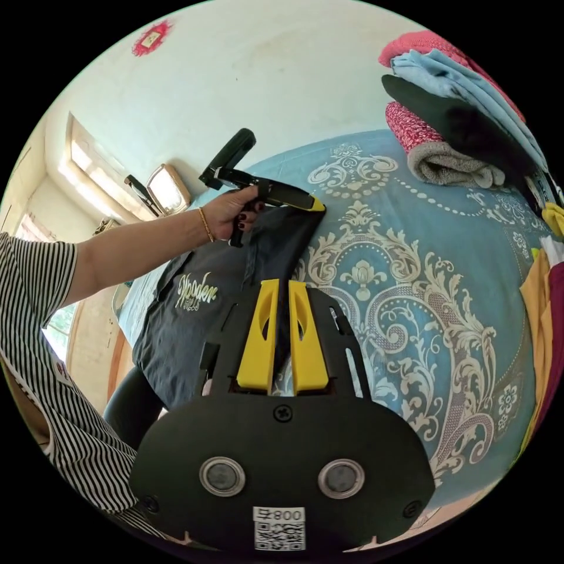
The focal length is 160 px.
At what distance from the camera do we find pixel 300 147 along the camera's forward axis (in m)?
0.439

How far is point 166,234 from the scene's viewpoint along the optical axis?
0.199 metres

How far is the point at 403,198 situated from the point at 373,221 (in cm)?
7.2

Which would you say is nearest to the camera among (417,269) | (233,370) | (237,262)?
(233,370)

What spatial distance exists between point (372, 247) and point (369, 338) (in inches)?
4.23

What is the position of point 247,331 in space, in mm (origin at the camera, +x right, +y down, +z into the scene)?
(-18, 22, 79)

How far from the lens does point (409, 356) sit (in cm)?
11.4

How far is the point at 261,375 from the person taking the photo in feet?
0.200

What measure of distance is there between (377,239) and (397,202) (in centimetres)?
8.5

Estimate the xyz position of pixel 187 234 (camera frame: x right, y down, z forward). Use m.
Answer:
(-0.144, -0.077, 0.213)

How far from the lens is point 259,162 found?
52.8 centimetres

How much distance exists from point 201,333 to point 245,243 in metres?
0.181

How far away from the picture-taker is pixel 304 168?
1.168ft

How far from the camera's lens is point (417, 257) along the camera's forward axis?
14.8 centimetres

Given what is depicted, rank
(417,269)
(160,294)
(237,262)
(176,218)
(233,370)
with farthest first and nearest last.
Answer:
(160,294)
(237,262)
(176,218)
(417,269)
(233,370)

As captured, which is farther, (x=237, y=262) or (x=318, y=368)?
(x=237, y=262)

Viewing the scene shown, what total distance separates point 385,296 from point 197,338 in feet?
0.914

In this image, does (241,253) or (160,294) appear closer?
(241,253)

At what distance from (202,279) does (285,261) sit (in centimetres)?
19.1

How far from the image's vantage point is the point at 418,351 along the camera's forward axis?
0.111 meters

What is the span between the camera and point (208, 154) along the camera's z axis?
0.533m

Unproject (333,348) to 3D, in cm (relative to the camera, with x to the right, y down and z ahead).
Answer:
(2.3, 2.9, 7.1)

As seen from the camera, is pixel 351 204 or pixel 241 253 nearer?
pixel 351 204
